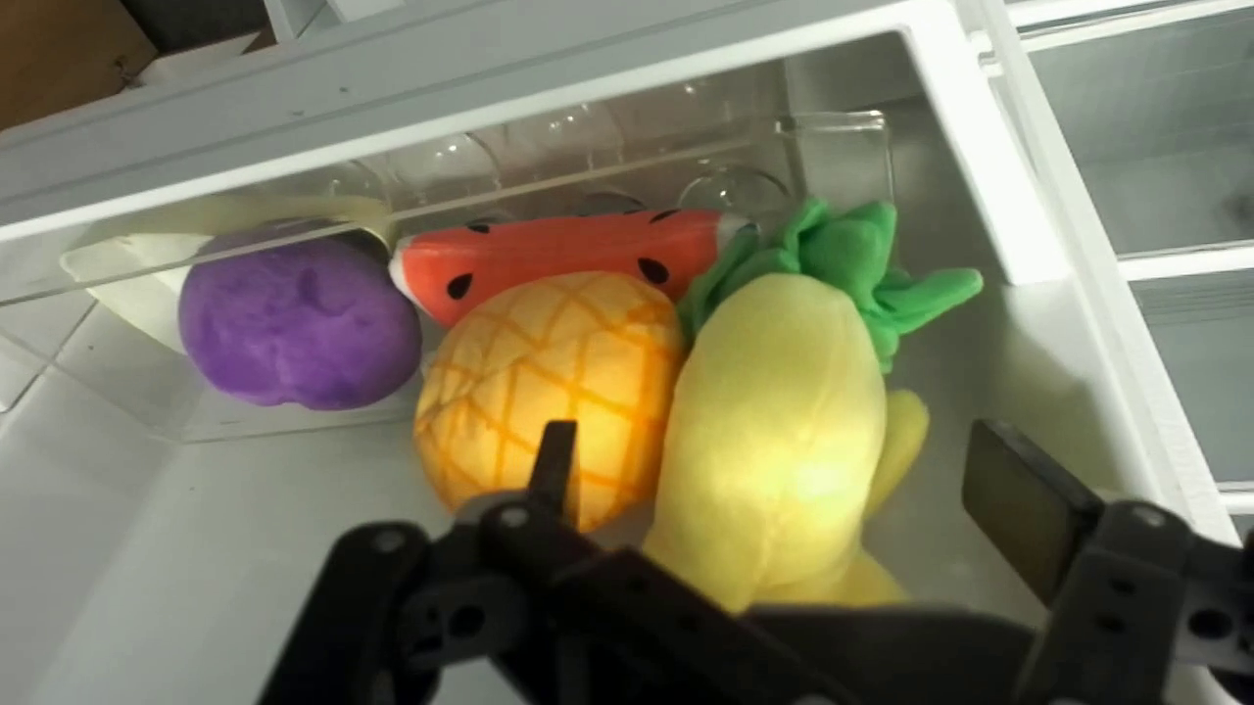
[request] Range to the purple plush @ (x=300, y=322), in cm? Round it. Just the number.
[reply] 25
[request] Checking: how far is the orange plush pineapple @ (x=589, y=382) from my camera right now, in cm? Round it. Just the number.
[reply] 19
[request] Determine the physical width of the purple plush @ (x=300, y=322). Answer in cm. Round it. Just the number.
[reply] 8
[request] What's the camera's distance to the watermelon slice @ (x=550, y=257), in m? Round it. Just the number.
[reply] 0.25
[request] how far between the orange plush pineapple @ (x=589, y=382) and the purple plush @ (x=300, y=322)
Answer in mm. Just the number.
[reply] 124
